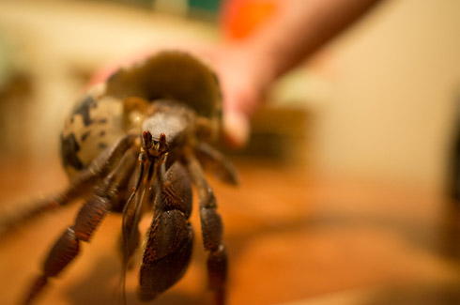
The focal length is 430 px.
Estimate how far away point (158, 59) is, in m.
0.208
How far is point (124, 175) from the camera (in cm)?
18.4
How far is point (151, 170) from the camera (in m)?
0.172
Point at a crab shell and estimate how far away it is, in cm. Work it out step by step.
Location: (138, 84)
Opposite edges: (61, 139), (211, 69)
Size in the image = √((211 − 61)² + (139 − 69)²) = 166 px
Actual size ≈ 8.1 cm
Depth = focal length × actual size ÷ size in the image = 430 × 8.1 ÷ 166 = 21.0 cm
